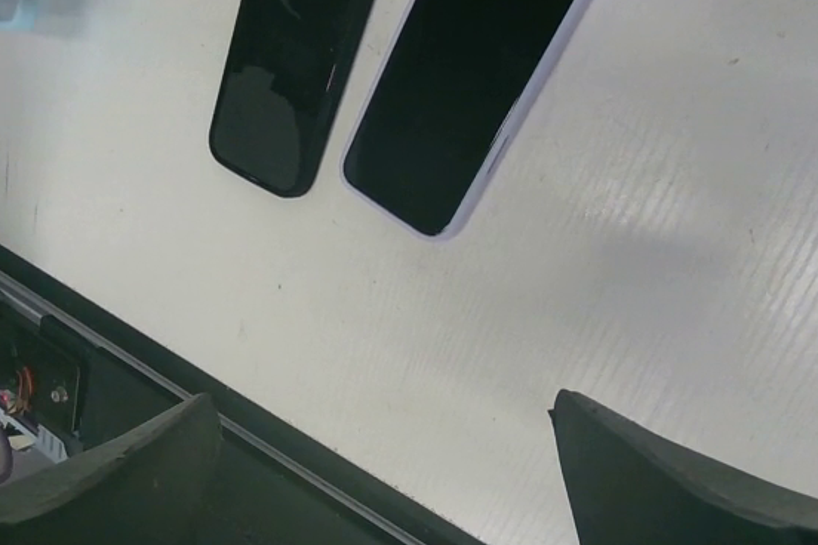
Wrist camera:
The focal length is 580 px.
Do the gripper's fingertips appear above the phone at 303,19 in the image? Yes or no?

No

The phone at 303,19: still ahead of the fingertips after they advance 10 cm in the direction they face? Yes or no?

Yes

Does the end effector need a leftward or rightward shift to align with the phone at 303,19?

Left

